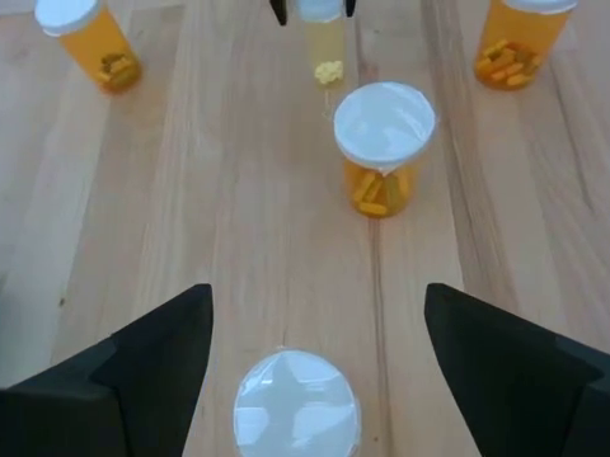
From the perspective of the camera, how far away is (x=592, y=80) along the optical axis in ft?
0.854

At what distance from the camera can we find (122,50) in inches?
11.42

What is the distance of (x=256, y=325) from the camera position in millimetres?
224

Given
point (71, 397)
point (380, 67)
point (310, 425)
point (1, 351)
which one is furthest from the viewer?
point (380, 67)

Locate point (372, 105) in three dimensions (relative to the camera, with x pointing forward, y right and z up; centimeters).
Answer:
(19.3, 3.1, 5.7)

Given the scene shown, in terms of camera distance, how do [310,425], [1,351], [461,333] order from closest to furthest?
1. [461,333]
2. [310,425]
3. [1,351]

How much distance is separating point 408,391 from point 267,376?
0.086 meters

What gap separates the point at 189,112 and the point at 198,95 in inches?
0.61

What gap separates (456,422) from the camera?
19.4 centimetres

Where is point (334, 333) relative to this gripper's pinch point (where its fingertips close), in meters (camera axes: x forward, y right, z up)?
(0.107, 0.011, -0.035)

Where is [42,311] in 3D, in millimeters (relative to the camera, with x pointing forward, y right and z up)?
(243, -161, -51)

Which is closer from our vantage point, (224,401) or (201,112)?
(224,401)

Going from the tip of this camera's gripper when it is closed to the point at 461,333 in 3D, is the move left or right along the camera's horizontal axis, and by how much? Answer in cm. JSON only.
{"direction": "right", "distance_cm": 2.9}

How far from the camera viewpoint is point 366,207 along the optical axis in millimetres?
233

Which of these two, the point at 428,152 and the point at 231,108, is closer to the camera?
the point at 428,152

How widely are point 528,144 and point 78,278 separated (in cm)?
28.5

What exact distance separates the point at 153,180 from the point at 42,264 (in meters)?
0.089

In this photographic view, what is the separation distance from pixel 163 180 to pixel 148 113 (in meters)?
0.062

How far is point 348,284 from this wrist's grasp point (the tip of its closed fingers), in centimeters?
11.9

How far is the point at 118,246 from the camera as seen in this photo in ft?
0.835

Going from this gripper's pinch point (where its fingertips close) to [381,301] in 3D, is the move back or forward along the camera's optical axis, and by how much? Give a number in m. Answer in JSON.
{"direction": "forward", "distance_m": 0.111}

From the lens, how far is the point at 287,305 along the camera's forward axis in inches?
8.90

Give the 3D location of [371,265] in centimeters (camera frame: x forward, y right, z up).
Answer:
(23.0, 3.7, -2.1)

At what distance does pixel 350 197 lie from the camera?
0.239m

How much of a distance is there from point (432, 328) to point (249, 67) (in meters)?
0.255

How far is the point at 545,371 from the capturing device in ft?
0.217

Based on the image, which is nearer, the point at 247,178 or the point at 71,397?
the point at 71,397
